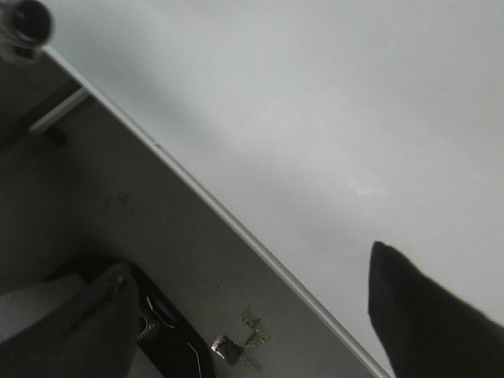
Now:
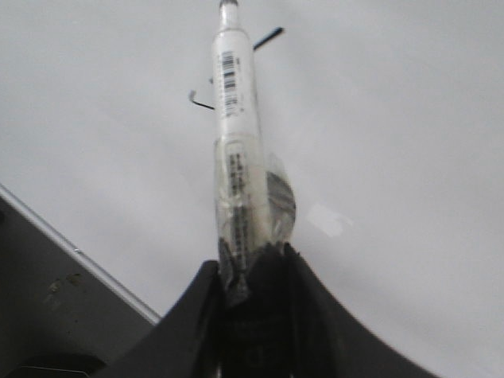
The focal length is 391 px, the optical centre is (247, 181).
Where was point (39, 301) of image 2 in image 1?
[91, 214]
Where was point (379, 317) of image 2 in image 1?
[386, 194]
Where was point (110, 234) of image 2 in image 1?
[186, 128]
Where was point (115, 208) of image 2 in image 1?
[195, 106]
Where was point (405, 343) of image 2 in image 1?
[401, 214]
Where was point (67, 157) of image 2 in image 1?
[163, 62]
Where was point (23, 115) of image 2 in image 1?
[133, 25]
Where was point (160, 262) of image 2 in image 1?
[223, 152]
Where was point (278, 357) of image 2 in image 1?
on the gripper
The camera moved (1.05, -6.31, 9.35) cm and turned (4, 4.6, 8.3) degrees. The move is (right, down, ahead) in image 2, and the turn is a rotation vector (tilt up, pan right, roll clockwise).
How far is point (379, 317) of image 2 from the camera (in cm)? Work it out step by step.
Match in image 1: (386, 194)
Lens distortion: small
With the camera's turn undone = (386, 194) rotated by (-4, -4.6, -8.3) degrees = (354, 203)
Shift in y = 203 - 317 = -114 px
Pixels from centre = 203 - 181 = 22 px
Depth = (focal length * move down - pixels from centre * move ahead) / shift = (391 * (-6.31) - 22 * 9.35) / (-114) = (-2467.21 - 205.7) / (-114) = -2672.91 / (-114) = 23.4 cm
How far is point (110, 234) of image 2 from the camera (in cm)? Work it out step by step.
Match in image 1: (186, 128)
Lens distortion: small
With the camera's turn undone = (186, 128) rotated by (-4, -4.6, -8.3) degrees = (149, 167)
Shift in y = 167 - 234 = -67 px
Pixels from centre = 167 - 181 = -14 px
Depth = (focal length * move down - pixels from centre * move ahead) / shift = (391 * (-6.31) - (-14) * 9.35) / (-67) = (-2467.21 - (-130.9)) / (-67) = -2336.31 / (-67) = 34.9 cm
